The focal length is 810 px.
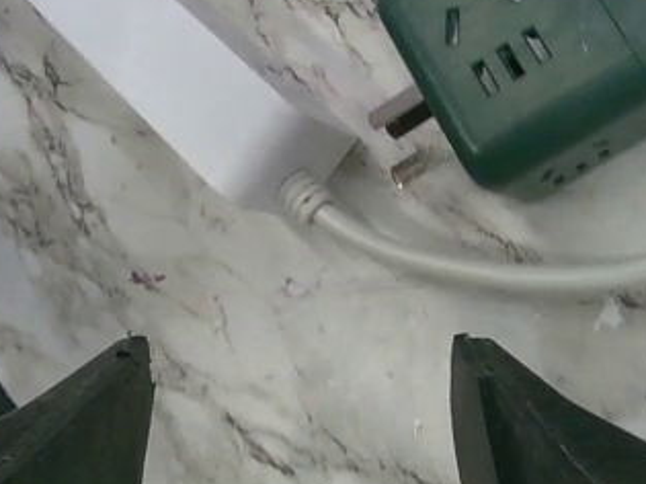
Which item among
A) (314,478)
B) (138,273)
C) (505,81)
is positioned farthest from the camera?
(138,273)

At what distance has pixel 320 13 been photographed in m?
0.257

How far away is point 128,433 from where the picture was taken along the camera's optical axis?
13.0cm

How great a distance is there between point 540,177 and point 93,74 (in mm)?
177

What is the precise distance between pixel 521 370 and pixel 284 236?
0.146 m

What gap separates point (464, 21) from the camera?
0.178 meters

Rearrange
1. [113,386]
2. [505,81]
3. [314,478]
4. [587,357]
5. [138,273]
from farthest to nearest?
[138,273] > [314,478] > [587,357] > [505,81] > [113,386]

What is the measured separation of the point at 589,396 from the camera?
0.218 m

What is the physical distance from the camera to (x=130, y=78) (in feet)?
0.739

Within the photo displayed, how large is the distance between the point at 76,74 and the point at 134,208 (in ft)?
0.187

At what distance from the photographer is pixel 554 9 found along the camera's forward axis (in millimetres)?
170

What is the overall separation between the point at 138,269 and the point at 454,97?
0.146m

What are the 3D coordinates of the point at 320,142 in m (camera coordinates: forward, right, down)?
(0.226, -0.001, -0.028)

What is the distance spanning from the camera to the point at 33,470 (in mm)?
91

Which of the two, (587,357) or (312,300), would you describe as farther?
(312,300)

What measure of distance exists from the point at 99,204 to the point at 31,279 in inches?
1.66

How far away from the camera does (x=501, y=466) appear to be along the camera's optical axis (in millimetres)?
99

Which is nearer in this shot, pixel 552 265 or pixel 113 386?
pixel 113 386

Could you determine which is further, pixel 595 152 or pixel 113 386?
pixel 595 152

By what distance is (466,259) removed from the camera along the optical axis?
231 mm

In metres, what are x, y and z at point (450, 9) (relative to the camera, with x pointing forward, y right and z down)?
(0.180, 0.028, -0.052)

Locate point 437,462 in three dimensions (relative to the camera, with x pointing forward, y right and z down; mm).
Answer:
(235, 34, 65)

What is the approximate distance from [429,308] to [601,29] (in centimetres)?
10.0
